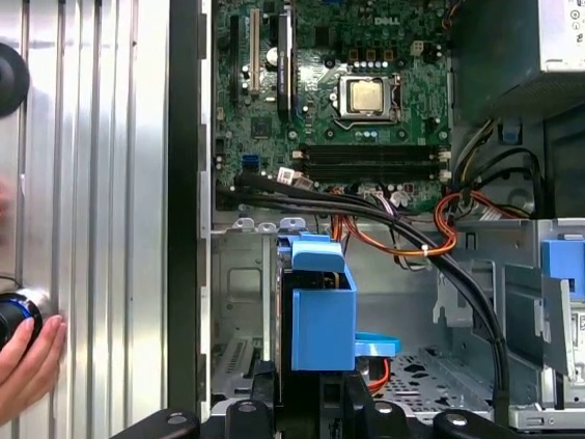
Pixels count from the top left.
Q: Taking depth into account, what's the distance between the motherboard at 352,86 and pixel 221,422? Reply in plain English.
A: The real-world distance between the motherboard at 352,86 and pixel 221,422 is approximately 375mm.
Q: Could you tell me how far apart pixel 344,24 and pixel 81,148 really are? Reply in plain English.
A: The distance separating pixel 344,24 and pixel 81,148 is roughly 311mm.
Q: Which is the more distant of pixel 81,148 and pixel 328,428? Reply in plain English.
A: Seen from the camera, of pixel 81,148 and pixel 328,428 the further one is pixel 81,148.
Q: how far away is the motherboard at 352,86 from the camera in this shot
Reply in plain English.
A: The picture puts the motherboard at 352,86 at a depth of 422mm.
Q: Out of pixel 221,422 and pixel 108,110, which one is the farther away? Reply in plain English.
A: In terms of distance to the camera, between pixel 221,422 and pixel 108,110 the larger belongs to pixel 108,110.
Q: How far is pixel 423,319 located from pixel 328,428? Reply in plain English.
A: The direct distance between pixel 423,319 and pixel 328,428 works out to 335mm.
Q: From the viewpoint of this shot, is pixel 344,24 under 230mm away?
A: No
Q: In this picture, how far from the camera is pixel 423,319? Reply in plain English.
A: Pixel 423,319 appears at a camera distance of 440mm.
